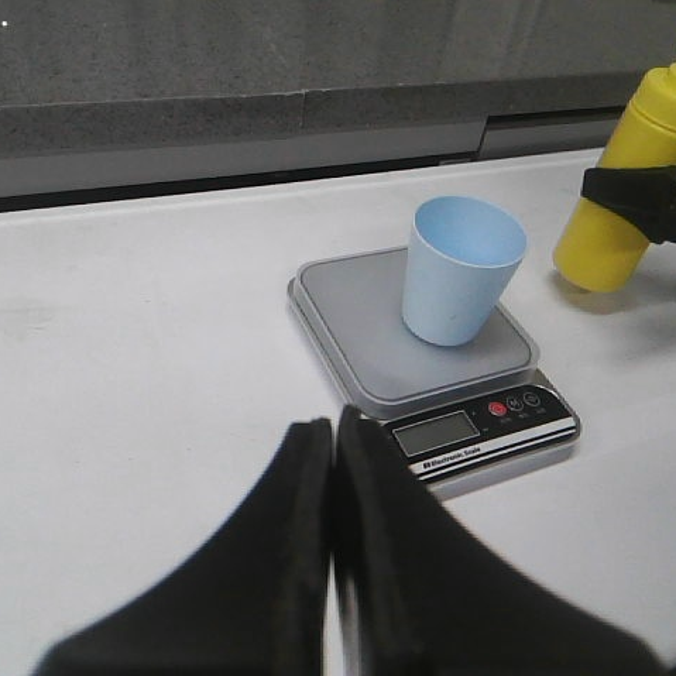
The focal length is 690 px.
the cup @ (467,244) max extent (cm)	10.1
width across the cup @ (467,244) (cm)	6.5
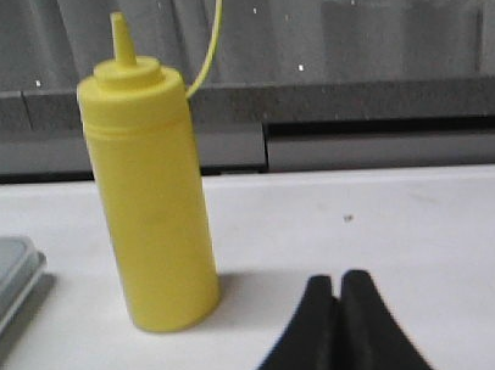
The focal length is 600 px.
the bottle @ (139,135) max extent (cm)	20.7
